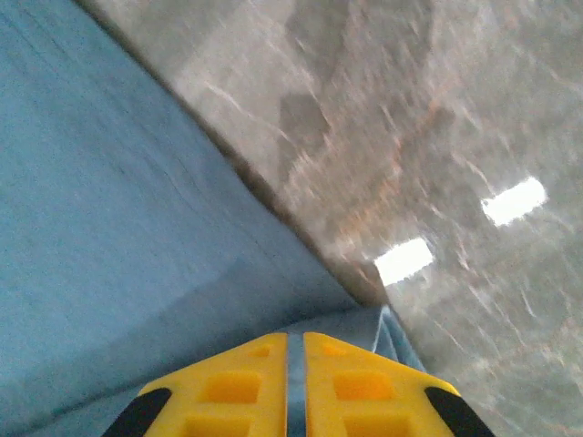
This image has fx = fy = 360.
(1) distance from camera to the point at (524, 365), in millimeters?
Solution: Close to 119mm.
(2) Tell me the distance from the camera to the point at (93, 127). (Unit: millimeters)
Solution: The camera is 105mm from the point at (93, 127).
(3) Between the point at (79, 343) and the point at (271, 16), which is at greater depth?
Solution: My answer is the point at (79, 343).
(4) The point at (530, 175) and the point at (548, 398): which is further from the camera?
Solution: The point at (548, 398).
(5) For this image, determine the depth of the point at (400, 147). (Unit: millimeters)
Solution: Close to 93mm.
